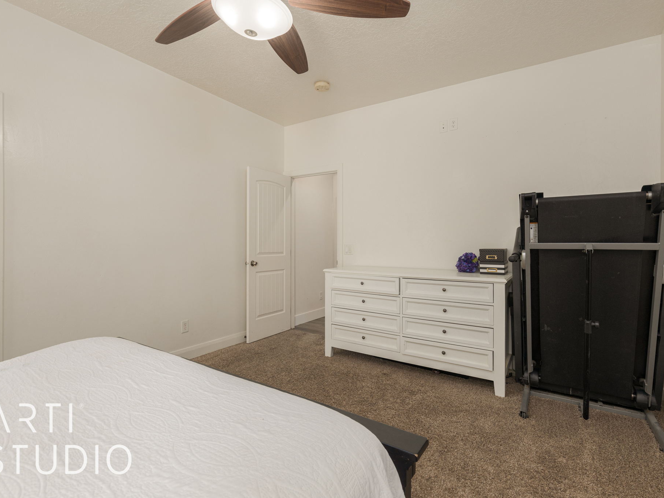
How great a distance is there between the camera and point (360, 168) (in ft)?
12.4

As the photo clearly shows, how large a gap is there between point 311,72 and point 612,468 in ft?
11.1

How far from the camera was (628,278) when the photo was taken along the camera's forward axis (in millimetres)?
1992

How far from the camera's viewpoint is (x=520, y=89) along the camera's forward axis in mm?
2959

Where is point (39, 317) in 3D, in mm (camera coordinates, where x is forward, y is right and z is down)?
(2258, -2035, 474)

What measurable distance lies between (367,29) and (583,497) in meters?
2.96

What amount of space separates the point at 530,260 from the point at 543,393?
1.00m

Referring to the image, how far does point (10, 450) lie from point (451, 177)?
336cm

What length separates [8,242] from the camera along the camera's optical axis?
6.98 feet

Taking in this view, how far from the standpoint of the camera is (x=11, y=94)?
2148 mm

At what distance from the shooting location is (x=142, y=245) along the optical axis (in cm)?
284

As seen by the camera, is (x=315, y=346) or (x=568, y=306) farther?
(x=315, y=346)

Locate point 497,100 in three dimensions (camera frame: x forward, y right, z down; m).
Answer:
(3.05, 1.52, -1.37)

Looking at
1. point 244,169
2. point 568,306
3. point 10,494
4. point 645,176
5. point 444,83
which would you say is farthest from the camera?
point 244,169

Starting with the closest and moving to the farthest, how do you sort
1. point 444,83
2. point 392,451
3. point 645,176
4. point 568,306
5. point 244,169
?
1. point 392,451
2. point 568,306
3. point 645,176
4. point 444,83
5. point 244,169

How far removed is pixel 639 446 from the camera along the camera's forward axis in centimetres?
180

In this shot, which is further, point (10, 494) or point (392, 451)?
point (392, 451)

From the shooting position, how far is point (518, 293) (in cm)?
232

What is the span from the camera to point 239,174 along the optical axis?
3739 millimetres

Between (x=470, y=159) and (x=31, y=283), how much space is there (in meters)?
3.68

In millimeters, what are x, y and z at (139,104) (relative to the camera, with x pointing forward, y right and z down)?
(2825, -1664, -1254)

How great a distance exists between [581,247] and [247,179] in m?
3.07

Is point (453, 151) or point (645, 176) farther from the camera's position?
point (453, 151)
